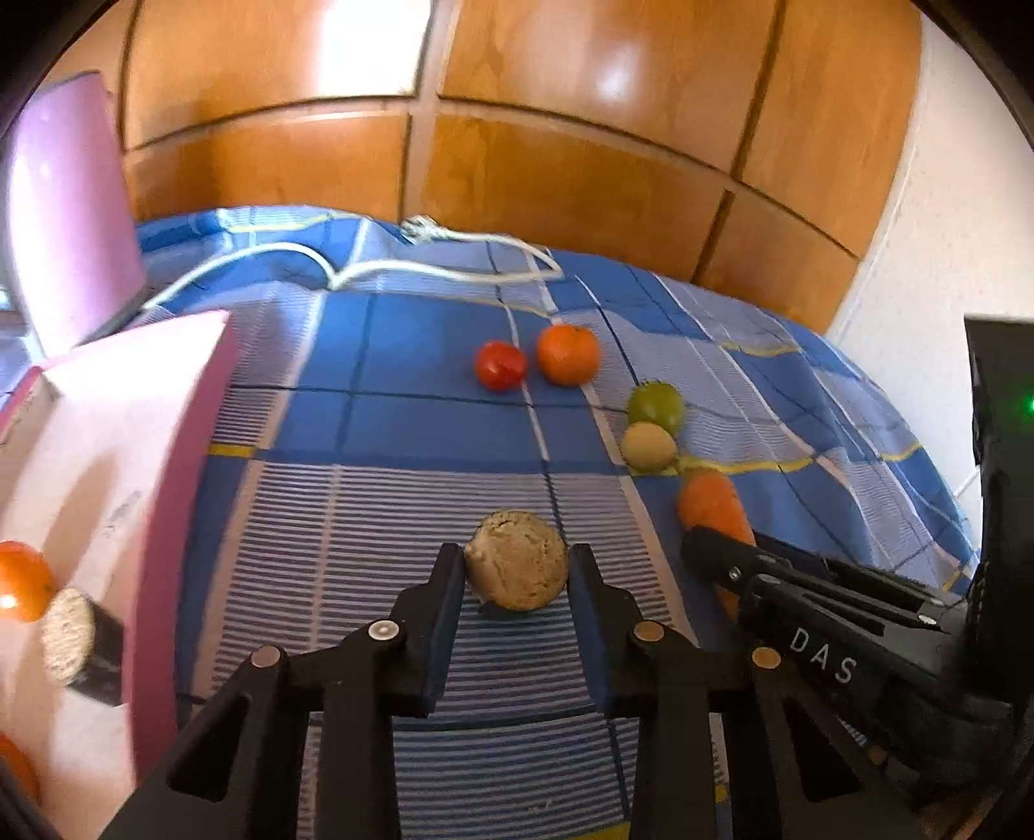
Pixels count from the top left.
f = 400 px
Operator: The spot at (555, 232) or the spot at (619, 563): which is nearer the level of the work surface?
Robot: the spot at (619, 563)
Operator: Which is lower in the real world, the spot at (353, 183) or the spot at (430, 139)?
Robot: the spot at (353, 183)
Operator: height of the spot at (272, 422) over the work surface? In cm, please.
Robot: 0.0 centimetres
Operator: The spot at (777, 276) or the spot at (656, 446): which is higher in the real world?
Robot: the spot at (777, 276)
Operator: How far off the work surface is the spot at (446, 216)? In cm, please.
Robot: 3.5 centimetres
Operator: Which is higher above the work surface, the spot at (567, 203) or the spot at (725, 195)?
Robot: the spot at (725, 195)
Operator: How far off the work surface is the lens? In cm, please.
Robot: 12.9 centimetres
